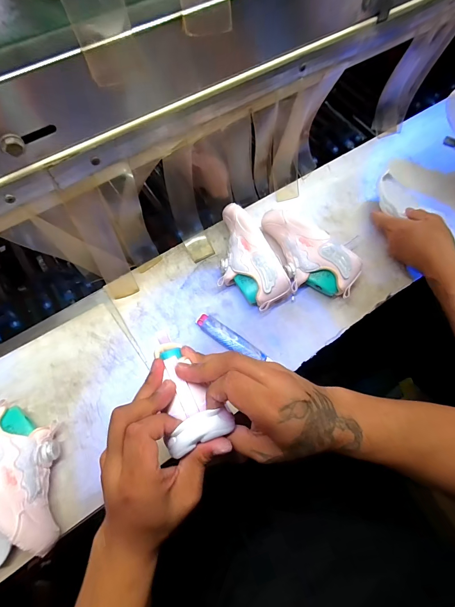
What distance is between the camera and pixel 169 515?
0.265 m

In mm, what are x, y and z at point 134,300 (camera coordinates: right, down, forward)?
(-157, -6, 531)

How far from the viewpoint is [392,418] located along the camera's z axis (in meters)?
0.304

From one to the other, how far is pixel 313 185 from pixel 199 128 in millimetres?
302

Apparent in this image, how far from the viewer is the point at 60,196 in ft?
1.199

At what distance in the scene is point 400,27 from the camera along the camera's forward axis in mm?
487

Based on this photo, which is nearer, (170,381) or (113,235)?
(170,381)

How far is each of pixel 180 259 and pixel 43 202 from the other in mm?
240

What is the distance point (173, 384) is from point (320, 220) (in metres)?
0.452

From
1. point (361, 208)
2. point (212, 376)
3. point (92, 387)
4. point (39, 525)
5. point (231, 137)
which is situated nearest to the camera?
point (212, 376)

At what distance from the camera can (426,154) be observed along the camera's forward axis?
2.202 ft

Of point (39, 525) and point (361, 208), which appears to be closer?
point (39, 525)

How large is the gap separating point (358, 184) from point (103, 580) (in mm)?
696

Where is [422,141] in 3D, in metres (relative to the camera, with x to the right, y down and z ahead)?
(0.424, -0.353, 0.684)

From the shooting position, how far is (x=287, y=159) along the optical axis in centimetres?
58.8

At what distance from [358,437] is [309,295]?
283mm

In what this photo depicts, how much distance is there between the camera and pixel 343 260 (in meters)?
0.496

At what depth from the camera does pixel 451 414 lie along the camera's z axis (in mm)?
317

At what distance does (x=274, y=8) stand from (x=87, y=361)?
72.4cm

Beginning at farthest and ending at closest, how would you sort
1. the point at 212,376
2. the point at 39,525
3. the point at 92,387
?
1. the point at 92,387
2. the point at 39,525
3. the point at 212,376

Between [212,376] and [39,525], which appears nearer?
[212,376]

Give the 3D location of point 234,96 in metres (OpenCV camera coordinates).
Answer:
(0.009, -0.263, 0.399)

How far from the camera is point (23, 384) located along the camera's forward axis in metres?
0.474
